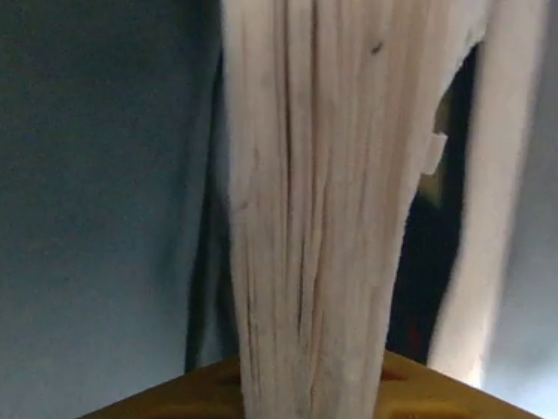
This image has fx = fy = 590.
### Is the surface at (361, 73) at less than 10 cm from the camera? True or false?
True.

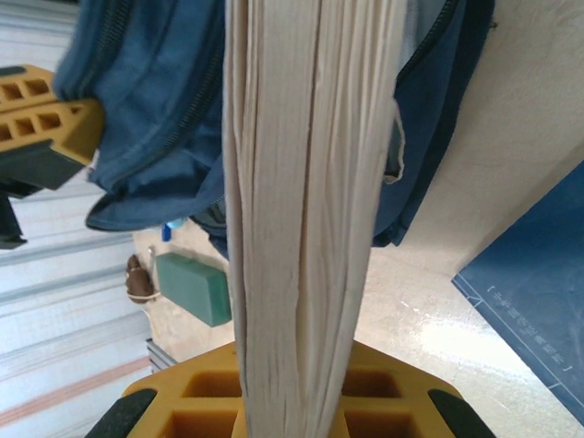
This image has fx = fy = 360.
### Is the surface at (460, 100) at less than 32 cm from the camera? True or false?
True.

